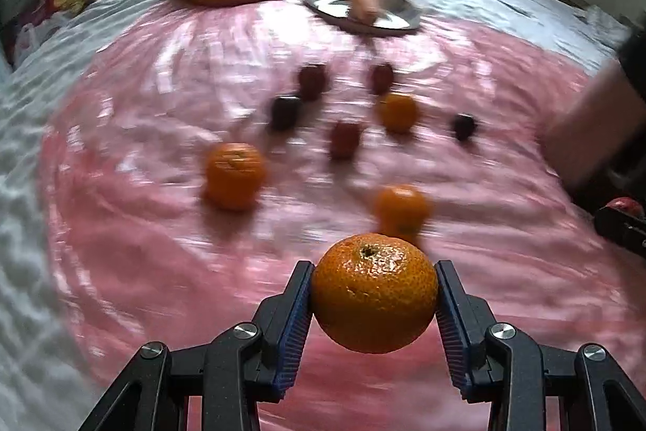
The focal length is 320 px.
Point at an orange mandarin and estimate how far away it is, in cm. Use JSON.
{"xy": [374, 296], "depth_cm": 9.2}
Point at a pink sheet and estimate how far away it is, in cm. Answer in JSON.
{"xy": [159, 251], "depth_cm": 15.7}
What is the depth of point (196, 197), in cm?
19.0
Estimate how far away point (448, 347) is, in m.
0.09
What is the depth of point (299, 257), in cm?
18.5
